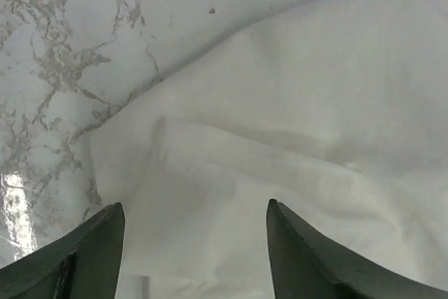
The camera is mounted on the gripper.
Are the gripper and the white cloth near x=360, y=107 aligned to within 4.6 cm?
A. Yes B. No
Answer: B
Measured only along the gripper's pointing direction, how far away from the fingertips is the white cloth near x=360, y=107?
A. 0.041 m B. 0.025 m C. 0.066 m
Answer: C
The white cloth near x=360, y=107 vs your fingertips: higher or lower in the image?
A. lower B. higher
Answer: B
